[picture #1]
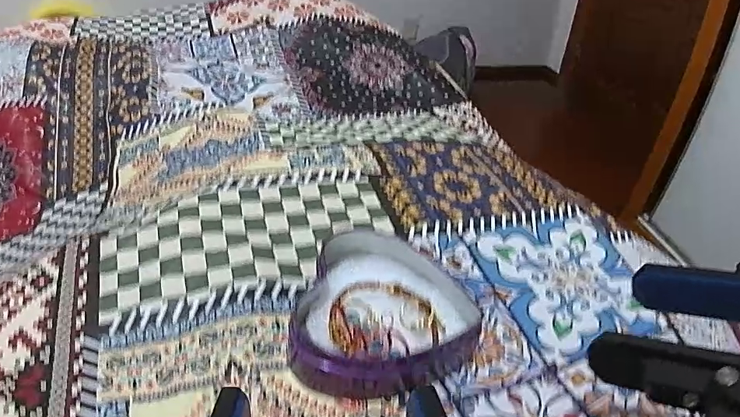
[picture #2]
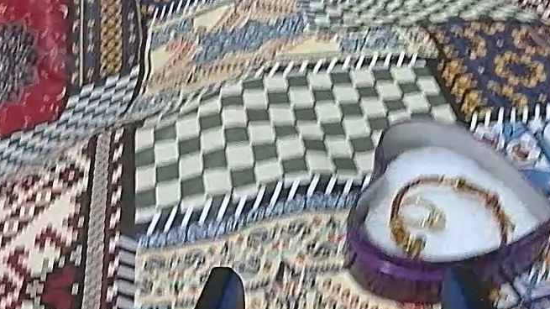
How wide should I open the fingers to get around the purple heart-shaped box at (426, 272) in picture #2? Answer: About 8.8 cm.
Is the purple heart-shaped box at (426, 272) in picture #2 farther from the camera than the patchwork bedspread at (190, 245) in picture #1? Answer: No.
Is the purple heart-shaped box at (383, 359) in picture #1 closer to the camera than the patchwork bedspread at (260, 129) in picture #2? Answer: Yes.
